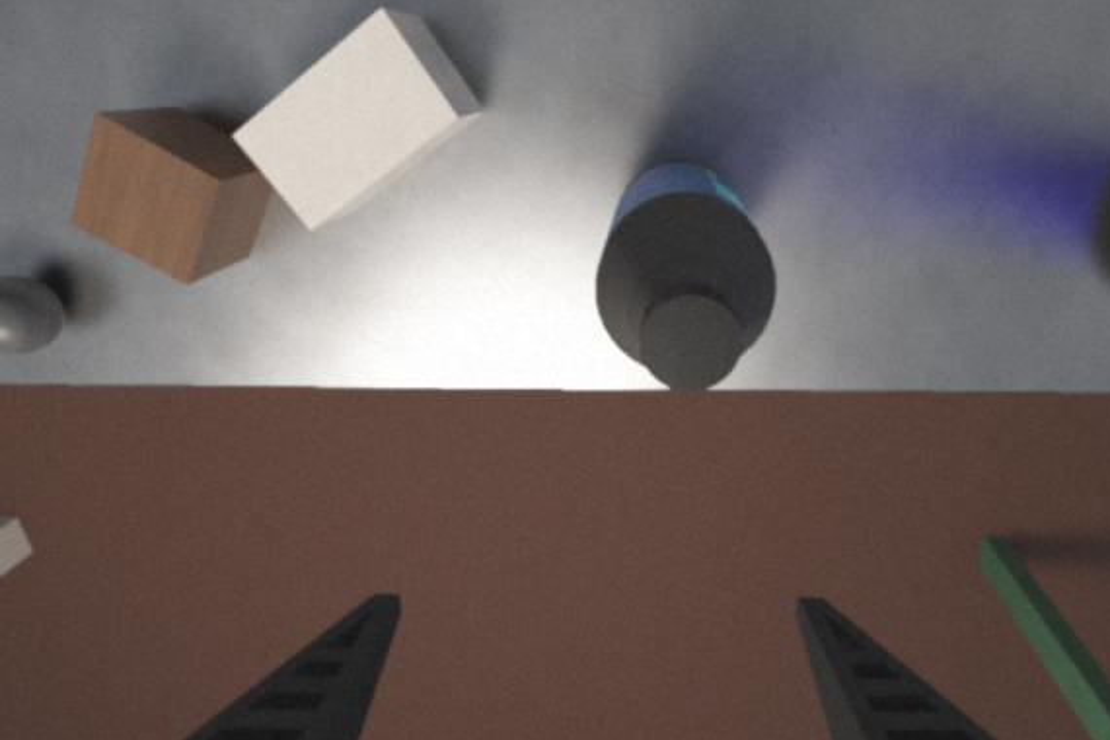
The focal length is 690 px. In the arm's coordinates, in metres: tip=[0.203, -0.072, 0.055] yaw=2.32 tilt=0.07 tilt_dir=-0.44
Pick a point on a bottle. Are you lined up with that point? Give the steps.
Bottle: pixel (688, 256)
Spot straight below the gripper: (629, 346)
Error right in the image ≈ 0.019 m
Error up in the image ≈ 0.036 m
Image right, in the arm's axes = (cos(yaw), sin(yaw)) = (cos(2.32), sin(2.32)) = (-0.681, 0.732)
Image up, in the arm's axes = (-sin(yaw), cos(yaw)) = (-0.732, -0.681)
Move = error right × image right + error up × image up = 0.019 × (-0.681, 0.732) + 0.036 × (-0.732, -0.681) = (-0.039, -0.011) m
Target = tip + move = (0.203, -0.072) + (-0.039, -0.011) = (0.164, -0.083) m
Length of the move = √((-0.039)² + (-0.011)²) = 0.041 m
Lined up (within 0.02 m)? 0.041 ≥ 0.02, so no
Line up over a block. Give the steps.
Block: pixel (359, 117)
Spot straight below the gripper: (629, 346)
Error right in the image ≈ -0.122 m
Error up in the image ≈ 0.067 m
Image right, in the arm's axes = (cos(yaw), sin(yaw)) = (cos(2.32), sin(2.32)) = (-0.681, 0.732)
Image up, in the arm's axes = (-sin(yaw), cos(yaw)) = (-0.732, -0.681)
Move = error right × image right + error up × image up = -0.122 × (-0.681, 0.732) + 0.067 × (-0.732, -0.681) = (0.034, -0.135) m
Target = tip + move = (0.203, -0.072) + (0.034, -0.135) = (0.237, -0.207) m
Length of the move = √(0.034² + (-0.135)²) = 0.139 m
Lined up already (within 0.02 m)? 0.139 ≥ 0.02, so no
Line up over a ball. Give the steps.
Ball: pixel (28, 314)
Spot straight below the gripper: (629, 346)
Error right in the image ≈ -0.321 m
Error up in the image ≈ -0.035 m, after correcting for the viewing angle (in raw pixels, the point is above the landing spot)
Image right, in the arm's axes = (cos(yaw), sin(yaw)) = (cos(2.32), sin(2.32)) = (-0.681, 0.732)
Image up, in the arm's axes = (-sin(yaw), cos(yaw)) = (-0.732, -0.681)
Move = error right × image right + error up × image up = -0.321 × (-0.681, 0.732) + (-0.035) × (-0.732, -0.681) = (0.244, -0.211) m
Target = tip + move = (0.203, -0.072) + (0.244, -0.211) = (0.447, -0.283) m
Length of the move = √(0.244² + (-0.211)²) = 0.323 m
Lined up already (within 0.02 m)? 0.323 ≥ 0.02, so no
